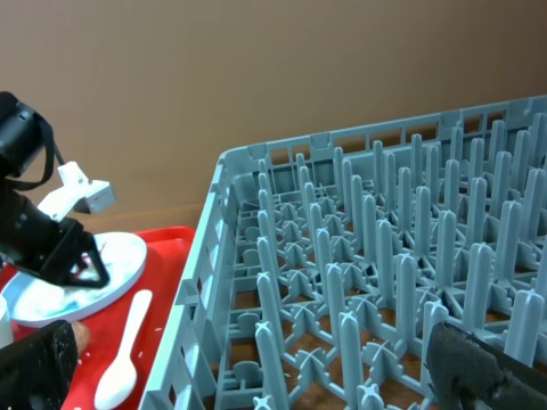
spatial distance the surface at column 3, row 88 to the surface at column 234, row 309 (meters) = 0.53
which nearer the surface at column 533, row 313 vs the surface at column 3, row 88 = surface at column 533, row 313
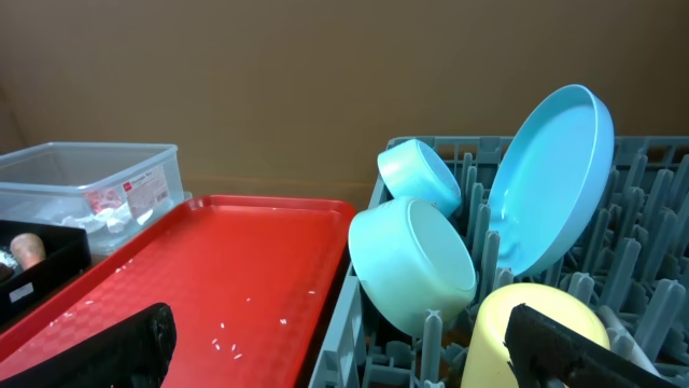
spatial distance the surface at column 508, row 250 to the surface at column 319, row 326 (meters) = 0.21
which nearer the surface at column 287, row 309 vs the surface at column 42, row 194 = surface at column 287, row 309
